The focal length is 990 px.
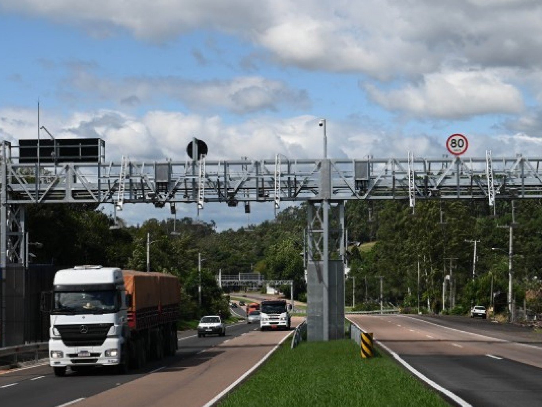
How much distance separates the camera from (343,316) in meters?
49.2

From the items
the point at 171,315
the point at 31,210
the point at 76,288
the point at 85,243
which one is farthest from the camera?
the point at 85,243

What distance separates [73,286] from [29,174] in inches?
1295

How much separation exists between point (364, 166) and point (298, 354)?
538 inches

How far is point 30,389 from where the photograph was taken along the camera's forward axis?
27240 mm

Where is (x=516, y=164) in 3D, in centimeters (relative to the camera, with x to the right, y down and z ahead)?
(1179, -185, 4756)

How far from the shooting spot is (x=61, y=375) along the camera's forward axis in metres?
32.5

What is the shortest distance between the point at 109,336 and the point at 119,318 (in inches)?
31.9

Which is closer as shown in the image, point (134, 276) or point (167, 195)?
point (134, 276)

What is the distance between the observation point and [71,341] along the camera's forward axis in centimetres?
3156

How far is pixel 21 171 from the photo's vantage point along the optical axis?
5563 centimetres

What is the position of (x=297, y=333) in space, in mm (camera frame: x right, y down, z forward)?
(1300, 6426, 48881)

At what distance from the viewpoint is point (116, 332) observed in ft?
105

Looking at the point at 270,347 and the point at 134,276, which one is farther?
the point at 270,347

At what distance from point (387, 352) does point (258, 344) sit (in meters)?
14.3

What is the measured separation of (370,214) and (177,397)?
27105 mm

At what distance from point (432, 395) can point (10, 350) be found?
23.0m

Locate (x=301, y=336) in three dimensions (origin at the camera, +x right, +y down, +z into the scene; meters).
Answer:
(1.63, 7.07, 52.66)

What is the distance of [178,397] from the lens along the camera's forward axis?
23.5 metres

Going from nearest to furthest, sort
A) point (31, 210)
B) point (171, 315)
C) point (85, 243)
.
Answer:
point (171, 315) < point (31, 210) < point (85, 243)

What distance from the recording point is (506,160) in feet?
157

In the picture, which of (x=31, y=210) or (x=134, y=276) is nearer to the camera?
(x=134, y=276)

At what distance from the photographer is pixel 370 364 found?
97.5ft
